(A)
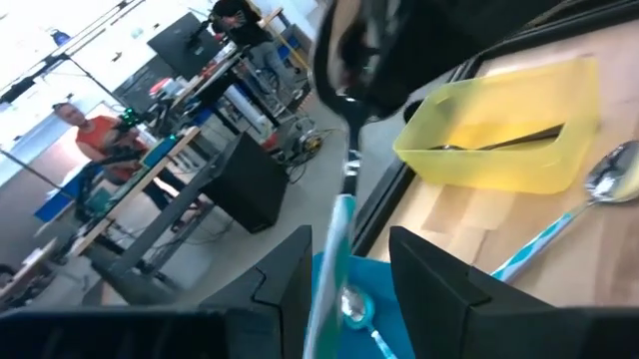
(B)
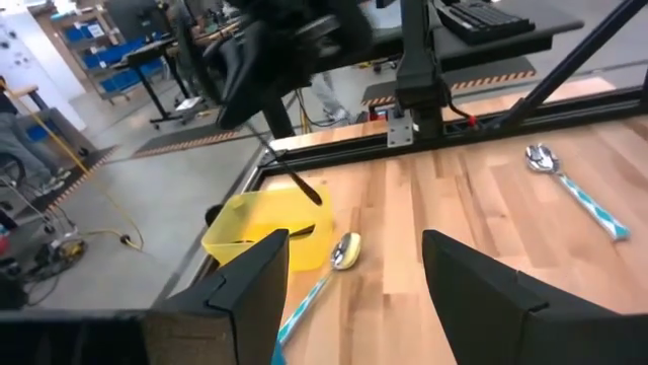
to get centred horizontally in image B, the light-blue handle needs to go left.
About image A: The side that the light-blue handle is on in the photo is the right.
